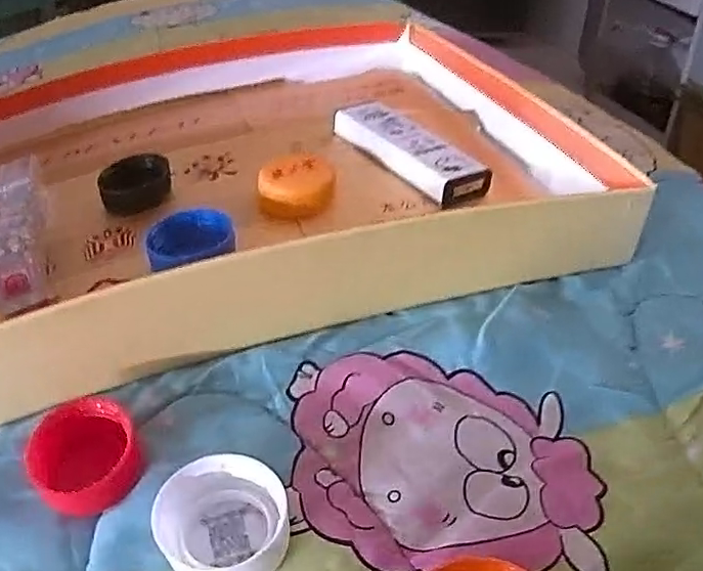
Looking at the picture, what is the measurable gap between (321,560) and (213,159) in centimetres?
19.5

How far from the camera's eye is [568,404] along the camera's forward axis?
16.5 cm

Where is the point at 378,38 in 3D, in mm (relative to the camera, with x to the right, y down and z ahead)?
(11, -155, 373)

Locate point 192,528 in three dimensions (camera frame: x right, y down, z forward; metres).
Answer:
(-0.038, 0.053, 0.134)

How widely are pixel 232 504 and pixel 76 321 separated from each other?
64mm

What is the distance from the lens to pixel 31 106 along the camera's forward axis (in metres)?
0.32

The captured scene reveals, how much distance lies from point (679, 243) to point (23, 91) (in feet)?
1.12

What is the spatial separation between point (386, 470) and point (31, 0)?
3.885 feet

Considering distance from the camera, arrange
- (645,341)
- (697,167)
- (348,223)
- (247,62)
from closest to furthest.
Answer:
(645,341), (348,223), (247,62), (697,167)

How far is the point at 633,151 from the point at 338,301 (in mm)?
208

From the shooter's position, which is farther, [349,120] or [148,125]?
[148,125]

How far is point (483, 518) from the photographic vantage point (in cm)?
13.8

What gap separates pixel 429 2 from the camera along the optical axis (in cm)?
219.7

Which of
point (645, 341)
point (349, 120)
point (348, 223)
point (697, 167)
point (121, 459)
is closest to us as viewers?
point (121, 459)

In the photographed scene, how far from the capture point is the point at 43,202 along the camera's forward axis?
248 millimetres

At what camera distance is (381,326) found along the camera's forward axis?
0.19 m

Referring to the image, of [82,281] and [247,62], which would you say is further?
[247,62]

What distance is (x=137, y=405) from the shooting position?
0.17 metres

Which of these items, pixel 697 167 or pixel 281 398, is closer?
pixel 281 398

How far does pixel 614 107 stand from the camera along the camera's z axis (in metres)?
1.58

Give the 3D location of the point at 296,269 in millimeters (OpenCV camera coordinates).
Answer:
(-15, -5, 174)

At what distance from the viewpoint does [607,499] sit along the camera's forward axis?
14.0 centimetres

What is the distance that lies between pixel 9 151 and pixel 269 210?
0.19 m
